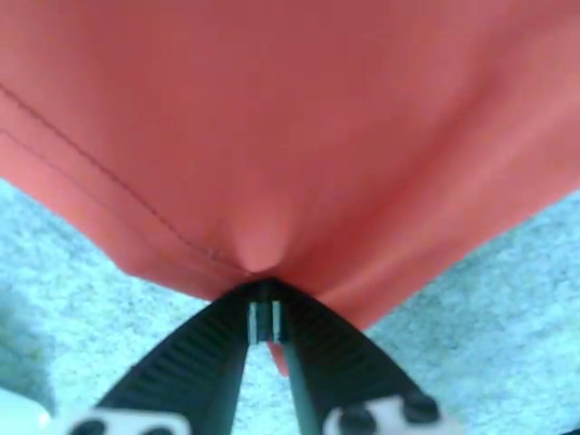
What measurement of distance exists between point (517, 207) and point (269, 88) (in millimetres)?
74

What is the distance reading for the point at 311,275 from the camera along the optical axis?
0.407 feet

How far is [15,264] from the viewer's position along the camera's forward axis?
99 mm

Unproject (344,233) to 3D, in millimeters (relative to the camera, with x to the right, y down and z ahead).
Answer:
(17, 4, 121)

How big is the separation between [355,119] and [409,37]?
21mm

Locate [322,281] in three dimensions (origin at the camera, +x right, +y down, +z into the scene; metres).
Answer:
(0.010, 0.019, 0.125)

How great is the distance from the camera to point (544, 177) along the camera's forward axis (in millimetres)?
108

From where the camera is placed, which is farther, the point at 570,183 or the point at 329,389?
the point at 570,183

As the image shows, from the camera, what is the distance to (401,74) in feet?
0.31

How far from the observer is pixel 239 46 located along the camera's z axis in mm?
85

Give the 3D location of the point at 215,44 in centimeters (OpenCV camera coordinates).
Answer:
(-1.5, -3.6, 8.4)

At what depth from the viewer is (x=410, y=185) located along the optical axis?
0.368 ft

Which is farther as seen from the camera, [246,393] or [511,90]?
[246,393]

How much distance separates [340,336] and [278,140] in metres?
0.05

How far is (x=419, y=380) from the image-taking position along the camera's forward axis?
0.16 meters

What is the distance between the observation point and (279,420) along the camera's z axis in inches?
6.61

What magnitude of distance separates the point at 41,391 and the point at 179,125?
0.10 metres

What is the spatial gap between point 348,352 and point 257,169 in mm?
50

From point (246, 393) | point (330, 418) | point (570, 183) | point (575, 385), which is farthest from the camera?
point (575, 385)

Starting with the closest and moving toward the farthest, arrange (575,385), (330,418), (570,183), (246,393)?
(330,418) < (570,183) < (246,393) < (575,385)

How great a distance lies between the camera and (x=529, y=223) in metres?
0.11

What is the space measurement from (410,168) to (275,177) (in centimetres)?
3.6
